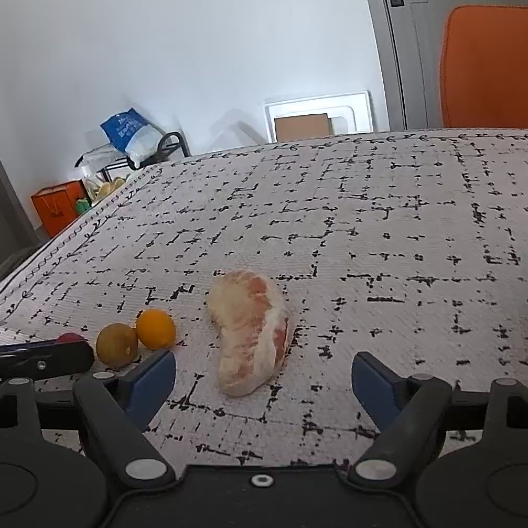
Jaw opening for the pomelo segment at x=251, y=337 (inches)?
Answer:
1.7 inches
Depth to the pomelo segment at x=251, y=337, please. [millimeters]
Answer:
198 millimeters
